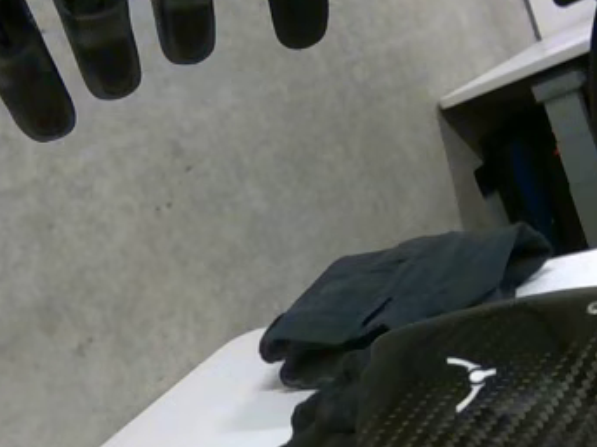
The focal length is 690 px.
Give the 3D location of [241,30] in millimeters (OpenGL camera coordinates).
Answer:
(-95, 321, -1189)

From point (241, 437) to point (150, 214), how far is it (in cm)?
40.6

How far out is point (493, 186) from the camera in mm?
1901

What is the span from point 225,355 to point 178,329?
72 millimetres

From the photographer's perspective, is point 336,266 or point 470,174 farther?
point 470,174

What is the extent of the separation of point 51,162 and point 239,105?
1.256 ft

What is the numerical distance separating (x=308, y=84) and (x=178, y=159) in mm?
406

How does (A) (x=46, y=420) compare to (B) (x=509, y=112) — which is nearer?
(A) (x=46, y=420)

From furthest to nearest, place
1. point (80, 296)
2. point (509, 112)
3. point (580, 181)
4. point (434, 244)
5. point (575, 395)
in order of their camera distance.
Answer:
1. point (509, 112)
2. point (580, 181)
3. point (80, 296)
4. point (434, 244)
5. point (575, 395)

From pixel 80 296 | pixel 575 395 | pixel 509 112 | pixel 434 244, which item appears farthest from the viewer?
pixel 509 112

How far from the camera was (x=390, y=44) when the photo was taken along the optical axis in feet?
5.300

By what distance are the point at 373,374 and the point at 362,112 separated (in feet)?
4.089

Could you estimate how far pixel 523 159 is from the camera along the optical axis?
184.0 centimetres

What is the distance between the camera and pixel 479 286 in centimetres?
58.6

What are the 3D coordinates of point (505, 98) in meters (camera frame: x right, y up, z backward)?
(0.577, 0.346, -1.933)

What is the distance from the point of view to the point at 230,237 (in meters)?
1.039

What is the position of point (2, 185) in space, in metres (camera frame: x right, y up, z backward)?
(-0.328, 0.041, -0.773)

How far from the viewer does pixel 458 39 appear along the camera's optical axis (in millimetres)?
1968

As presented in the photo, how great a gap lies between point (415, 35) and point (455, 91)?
0.205 metres

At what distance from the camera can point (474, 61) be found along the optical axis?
2030mm

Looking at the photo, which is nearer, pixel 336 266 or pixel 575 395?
pixel 575 395

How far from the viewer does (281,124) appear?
3.975 feet

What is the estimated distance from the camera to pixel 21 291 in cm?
75.3
